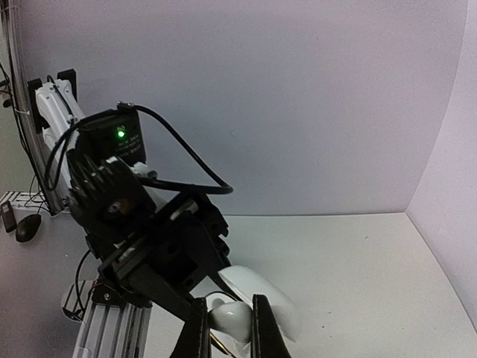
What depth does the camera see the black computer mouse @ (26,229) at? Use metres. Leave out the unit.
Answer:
0.509
